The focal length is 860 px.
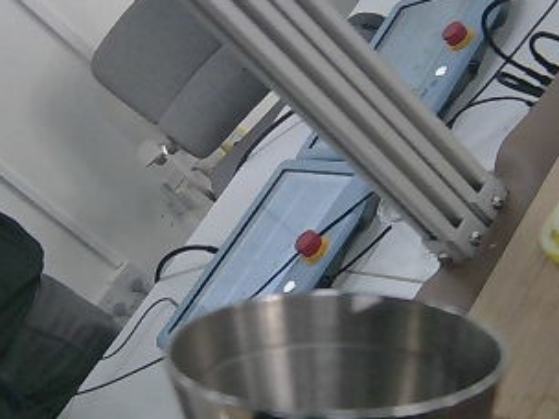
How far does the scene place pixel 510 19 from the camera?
1.007 metres

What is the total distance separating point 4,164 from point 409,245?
175.6 cm

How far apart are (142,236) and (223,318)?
93.45 inches

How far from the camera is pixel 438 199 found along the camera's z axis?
1.924 ft

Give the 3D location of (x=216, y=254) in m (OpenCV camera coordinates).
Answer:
(-0.081, 0.057, 1.091)

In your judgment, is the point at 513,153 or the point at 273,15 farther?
the point at 513,153

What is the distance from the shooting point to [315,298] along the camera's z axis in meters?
0.254

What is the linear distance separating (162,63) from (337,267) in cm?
153.1

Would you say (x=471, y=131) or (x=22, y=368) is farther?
(x=22, y=368)

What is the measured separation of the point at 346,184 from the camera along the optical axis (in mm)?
972

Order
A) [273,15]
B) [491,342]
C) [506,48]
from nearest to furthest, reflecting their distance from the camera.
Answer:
[491,342], [273,15], [506,48]

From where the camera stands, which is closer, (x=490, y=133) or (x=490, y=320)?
(x=490, y=320)

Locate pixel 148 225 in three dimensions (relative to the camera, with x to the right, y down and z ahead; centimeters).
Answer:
(-40.0, 4.7, 259.7)

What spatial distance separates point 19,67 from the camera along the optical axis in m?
2.392

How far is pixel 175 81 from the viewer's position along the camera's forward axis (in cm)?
234.9

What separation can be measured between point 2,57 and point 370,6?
1.343 metres

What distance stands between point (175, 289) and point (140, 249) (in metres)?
1.418

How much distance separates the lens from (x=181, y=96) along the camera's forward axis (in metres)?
2.355

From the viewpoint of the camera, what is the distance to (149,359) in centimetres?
110.4

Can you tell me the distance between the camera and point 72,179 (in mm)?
2471

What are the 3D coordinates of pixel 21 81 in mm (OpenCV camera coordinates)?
(-728, -361, 2392)

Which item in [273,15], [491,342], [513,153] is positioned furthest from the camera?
[513,153]

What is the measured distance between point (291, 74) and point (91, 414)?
732 mm
